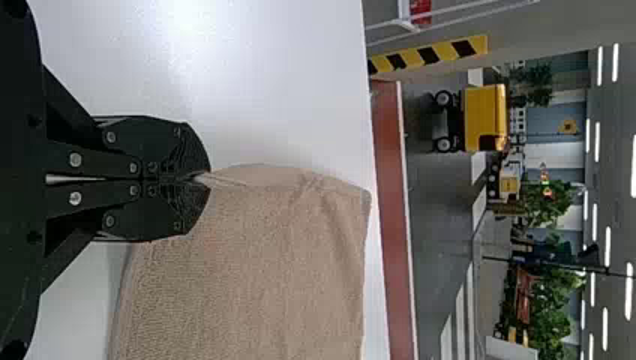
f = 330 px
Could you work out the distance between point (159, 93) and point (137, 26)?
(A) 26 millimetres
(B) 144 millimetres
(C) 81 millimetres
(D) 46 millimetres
(D) 46 millimetres
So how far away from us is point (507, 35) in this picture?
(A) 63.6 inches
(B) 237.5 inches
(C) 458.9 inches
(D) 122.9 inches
(A) 63.6 inches
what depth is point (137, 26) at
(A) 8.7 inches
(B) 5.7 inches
(A) 8.7 inches
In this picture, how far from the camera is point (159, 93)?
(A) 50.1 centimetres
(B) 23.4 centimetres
(B) 23.4 centimetres
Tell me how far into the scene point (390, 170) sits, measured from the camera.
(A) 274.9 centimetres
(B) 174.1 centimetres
(A) 274.9 centimetres
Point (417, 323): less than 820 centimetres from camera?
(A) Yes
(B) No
(A) Yes
